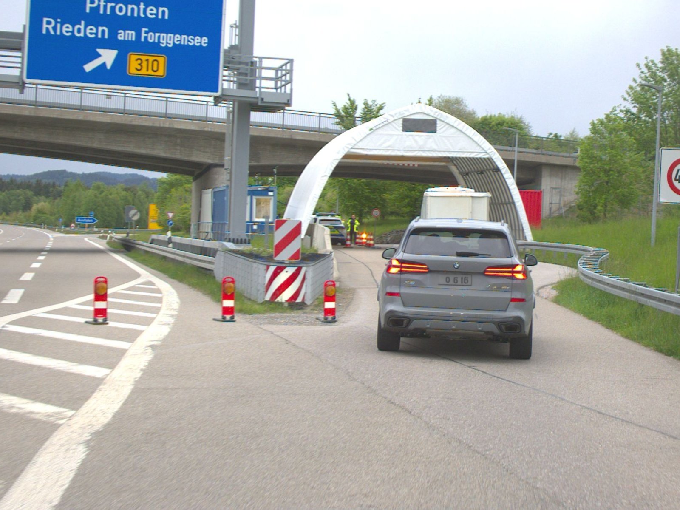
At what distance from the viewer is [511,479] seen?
913 cm

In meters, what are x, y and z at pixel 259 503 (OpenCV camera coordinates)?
(-0.45, 1.36, 8.03)

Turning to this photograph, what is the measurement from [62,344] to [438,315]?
4.78m

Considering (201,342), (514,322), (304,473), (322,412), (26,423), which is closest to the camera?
(304,473)

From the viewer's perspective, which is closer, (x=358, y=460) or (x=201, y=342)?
(x=358, y=460)

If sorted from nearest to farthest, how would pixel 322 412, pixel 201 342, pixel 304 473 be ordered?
1. pixel 304 473
2. pixel 322 412
3. pixel 201 342

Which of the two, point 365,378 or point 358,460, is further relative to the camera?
point 365,378

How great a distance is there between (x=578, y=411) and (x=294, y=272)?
1459 cm

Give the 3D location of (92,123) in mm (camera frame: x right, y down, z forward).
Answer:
(-13386, -7049, 79073)

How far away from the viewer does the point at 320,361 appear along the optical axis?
662 inches

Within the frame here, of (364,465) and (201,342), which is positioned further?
(201,342)

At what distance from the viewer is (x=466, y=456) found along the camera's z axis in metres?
9.86

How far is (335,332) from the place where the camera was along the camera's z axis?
71.7ft

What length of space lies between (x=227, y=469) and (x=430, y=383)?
5.93 metres

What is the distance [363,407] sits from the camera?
1256 centimetres

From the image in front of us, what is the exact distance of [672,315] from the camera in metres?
23.0

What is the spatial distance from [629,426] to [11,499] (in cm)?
603

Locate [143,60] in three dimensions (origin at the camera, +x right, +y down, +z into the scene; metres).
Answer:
(-5.42, -5.34, 40.25)

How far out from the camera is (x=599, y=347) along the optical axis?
68.0 ft

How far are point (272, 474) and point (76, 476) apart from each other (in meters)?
1.19

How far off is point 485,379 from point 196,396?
4.00 metres

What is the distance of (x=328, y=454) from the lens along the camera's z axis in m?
9.95

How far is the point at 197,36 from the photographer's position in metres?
40.5
